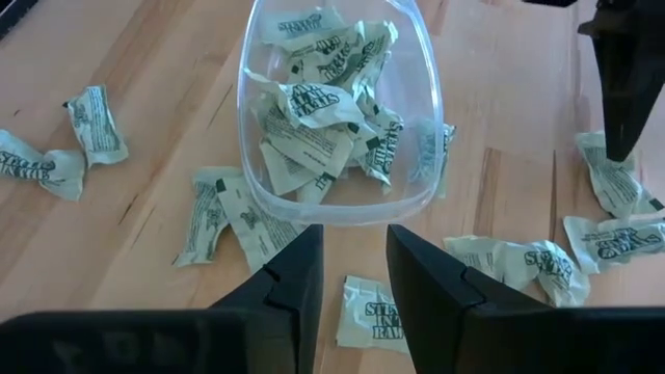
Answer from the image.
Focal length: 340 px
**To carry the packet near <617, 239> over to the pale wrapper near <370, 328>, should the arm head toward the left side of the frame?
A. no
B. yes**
B.

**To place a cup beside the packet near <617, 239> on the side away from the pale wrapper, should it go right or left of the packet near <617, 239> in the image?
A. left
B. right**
B.

